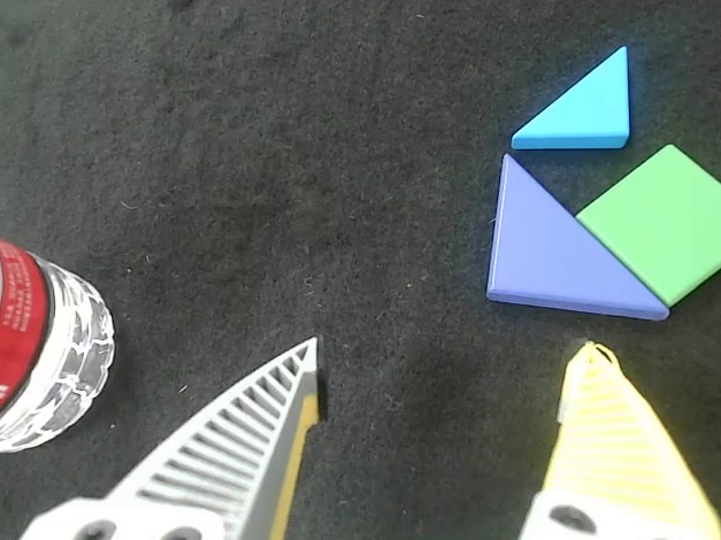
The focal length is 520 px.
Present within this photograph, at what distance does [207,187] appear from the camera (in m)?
0.19

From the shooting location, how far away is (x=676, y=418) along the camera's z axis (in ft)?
0.45

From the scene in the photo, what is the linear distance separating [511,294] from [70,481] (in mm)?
147

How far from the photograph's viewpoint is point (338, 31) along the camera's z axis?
0.20 m

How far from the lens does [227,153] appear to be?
0.20 meters

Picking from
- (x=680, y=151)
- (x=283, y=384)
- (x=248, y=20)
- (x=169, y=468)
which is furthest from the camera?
(x=248, y=20)

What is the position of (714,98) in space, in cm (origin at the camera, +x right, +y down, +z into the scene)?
(11.0, -5.4, 16.5)

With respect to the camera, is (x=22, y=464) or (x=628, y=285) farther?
(x=22, y=464)

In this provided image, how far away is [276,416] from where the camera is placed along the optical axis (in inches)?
3.90

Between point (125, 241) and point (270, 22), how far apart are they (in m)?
0.11

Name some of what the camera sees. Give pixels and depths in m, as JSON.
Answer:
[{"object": "green square", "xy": [660, 223], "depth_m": 0.145}, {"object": "purple triangle", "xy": [551, 263], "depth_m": 0.148}, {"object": "red label", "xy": [39, 351], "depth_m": 0.139}, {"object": "blue triangle", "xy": [580, 108], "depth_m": 0.163}]

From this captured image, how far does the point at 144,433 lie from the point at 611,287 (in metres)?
0.14

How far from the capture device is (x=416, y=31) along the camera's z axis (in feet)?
0.65

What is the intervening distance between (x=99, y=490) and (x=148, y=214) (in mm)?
94

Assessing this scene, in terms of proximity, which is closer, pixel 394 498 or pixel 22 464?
pixel 394 498

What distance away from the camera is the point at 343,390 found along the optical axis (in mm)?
157

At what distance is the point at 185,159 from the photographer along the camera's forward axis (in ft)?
0.65

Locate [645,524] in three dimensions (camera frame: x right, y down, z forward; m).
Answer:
(0.040, 0.035, 0.074)
